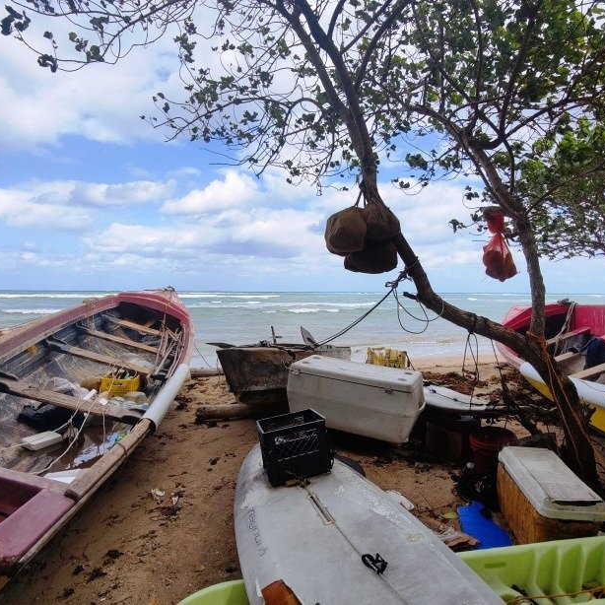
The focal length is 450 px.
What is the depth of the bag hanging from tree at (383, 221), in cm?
324.2
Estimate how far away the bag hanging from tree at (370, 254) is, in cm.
334.4
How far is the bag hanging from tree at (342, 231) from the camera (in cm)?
312.1
